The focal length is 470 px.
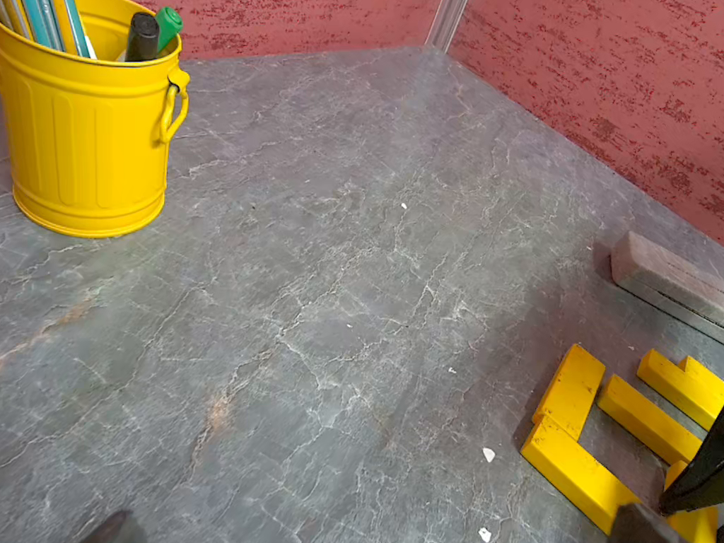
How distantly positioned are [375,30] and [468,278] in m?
0.506

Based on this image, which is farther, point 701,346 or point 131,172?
point 701,346

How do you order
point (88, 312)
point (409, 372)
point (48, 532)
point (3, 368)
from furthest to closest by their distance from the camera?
1. point (409, 372)
2. point (88, 312)
3. point (3, 368)
4. point (48, 532)

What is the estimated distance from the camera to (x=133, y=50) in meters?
0.259

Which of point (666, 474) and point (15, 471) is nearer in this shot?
point (15, 471)

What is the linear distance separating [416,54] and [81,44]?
63.9 centimetres

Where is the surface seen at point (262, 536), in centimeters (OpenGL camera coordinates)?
(-4.8, -12.0, -23.6)

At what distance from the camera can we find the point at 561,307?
0.450 meters

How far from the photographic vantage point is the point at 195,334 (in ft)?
0.983

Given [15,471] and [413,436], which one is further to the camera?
[413,436]

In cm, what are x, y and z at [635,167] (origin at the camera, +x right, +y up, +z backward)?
(45.0, 16.0, -76.2)

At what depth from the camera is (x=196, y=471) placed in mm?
246

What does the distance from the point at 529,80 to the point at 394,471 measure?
0.748 meters

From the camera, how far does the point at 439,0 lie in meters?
0.843

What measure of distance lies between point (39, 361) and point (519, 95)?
2.706 ft

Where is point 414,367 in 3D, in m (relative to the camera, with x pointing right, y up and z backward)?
(0.038, -0.064, -0.341)

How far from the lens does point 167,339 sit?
291 millimetres

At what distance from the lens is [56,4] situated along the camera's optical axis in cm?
25.7

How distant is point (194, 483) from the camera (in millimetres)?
242

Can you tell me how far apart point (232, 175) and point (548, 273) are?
12.66 inches

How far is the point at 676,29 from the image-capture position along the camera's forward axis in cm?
67.4

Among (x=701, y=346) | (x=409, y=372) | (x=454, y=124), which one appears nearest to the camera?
(x=409, y=372)

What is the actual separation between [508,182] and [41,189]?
48.7cm
